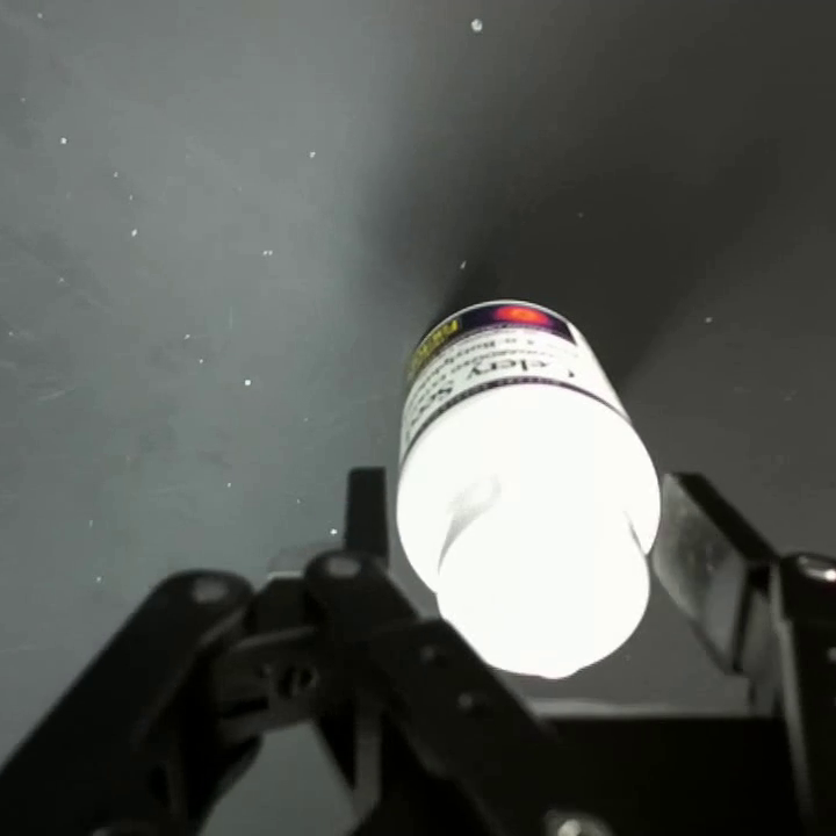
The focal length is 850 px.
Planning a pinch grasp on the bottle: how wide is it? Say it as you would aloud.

five centimetres

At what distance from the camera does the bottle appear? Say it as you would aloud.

seventeen centimetres

